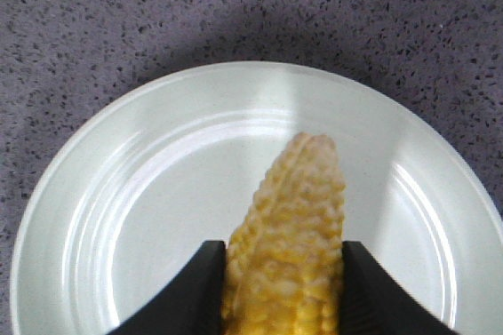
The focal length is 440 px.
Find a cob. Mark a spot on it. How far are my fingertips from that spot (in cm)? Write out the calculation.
Where the fingertips would meet: at (284, 273), depth ≈ 12.0 cm
Cob: at (283, 275), depth ≈ 10.2 cm
Forward = object depth − fingertip depth = 10.2 − 12.0 = -1.8 cm
Right of the fingertips ≈ 0.0 cm
Down from the fingertips ≈ -0.4 cm
Total distance = √(forward² + right² + down²) = √((-1.8)² + 0.0² + (-0.4)²) = 1.8 cm
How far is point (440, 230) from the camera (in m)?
0.171
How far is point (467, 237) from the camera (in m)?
0.165
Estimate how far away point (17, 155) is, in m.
0.198
